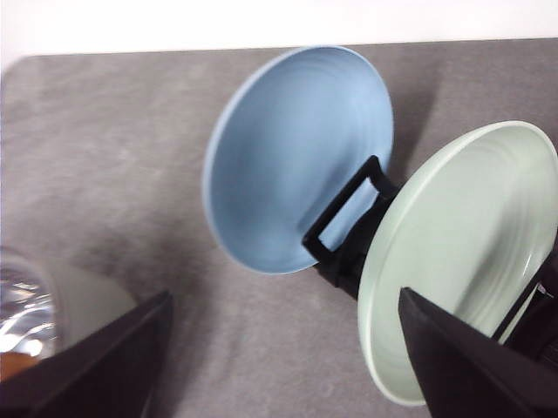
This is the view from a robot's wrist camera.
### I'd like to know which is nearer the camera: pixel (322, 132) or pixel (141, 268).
pixel (322, 132)

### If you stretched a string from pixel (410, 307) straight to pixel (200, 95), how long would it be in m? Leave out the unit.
0.532

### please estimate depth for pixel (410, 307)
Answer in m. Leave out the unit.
0.116

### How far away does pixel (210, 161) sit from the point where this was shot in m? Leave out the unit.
0.282

